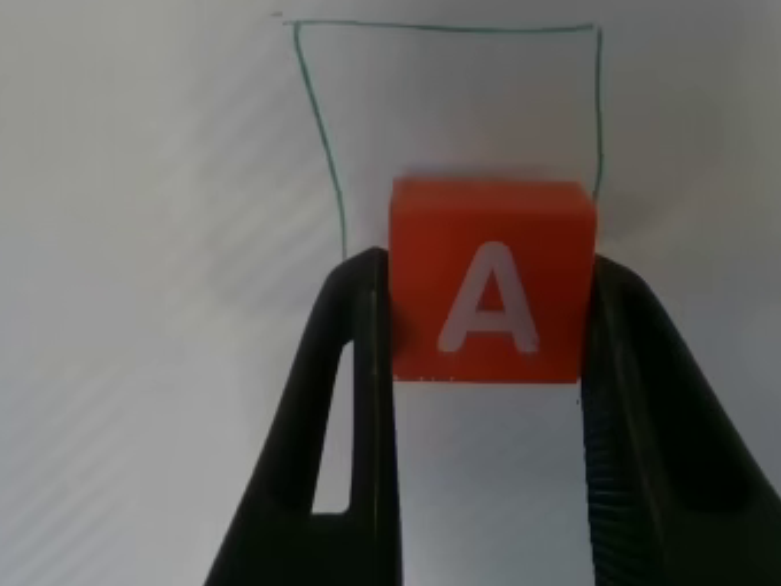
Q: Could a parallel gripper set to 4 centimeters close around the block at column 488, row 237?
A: yes
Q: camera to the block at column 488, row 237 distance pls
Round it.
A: 11 centimeters
